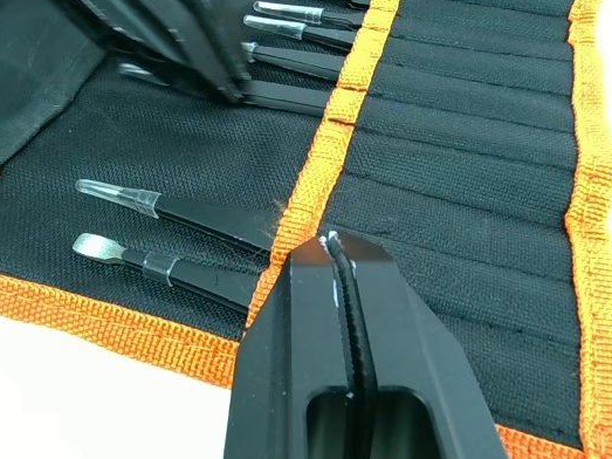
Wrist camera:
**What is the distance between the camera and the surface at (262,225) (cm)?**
11.1 cm

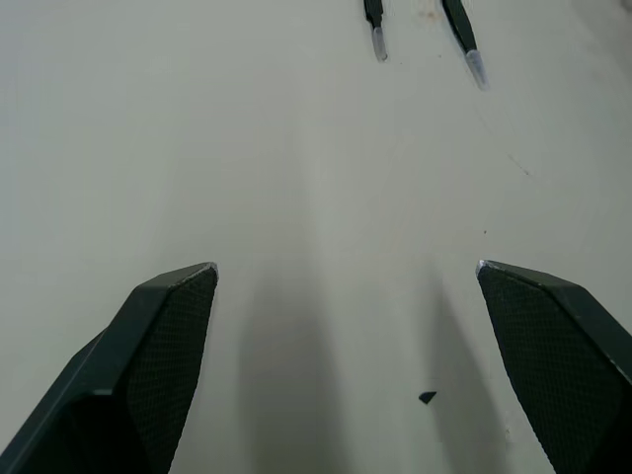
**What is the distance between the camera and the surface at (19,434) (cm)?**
5.4 cm

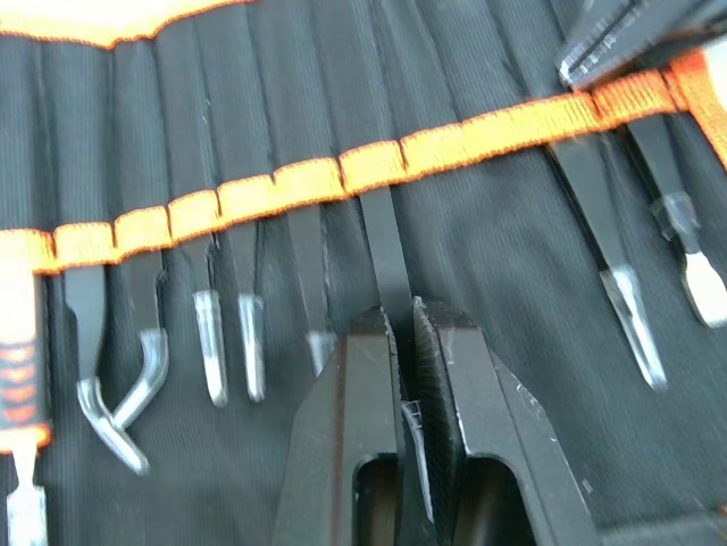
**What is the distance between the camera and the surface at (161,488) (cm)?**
10.5 cm

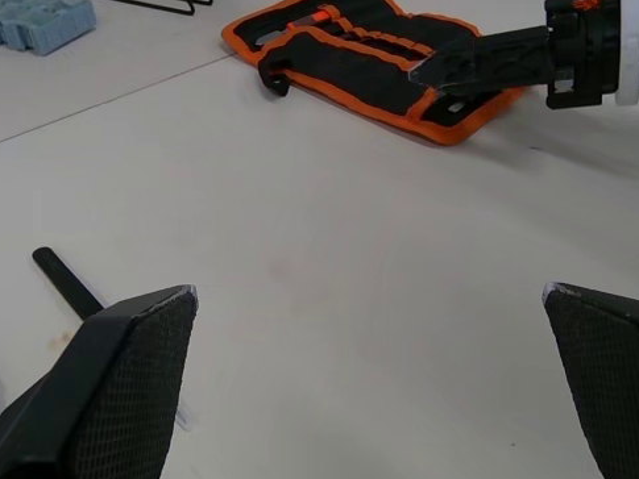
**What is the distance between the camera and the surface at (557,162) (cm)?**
30.6 cm

